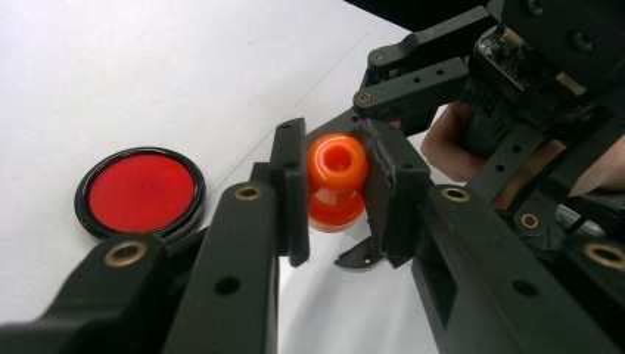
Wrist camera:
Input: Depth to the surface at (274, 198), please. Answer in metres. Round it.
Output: 0.08
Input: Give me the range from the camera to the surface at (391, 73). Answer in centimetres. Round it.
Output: 15
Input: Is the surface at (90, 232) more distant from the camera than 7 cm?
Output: Yes
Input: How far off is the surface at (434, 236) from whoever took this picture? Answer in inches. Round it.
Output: 3
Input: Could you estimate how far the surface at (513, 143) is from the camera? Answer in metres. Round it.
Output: 0.12
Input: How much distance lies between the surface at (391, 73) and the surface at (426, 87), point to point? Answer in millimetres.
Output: 21
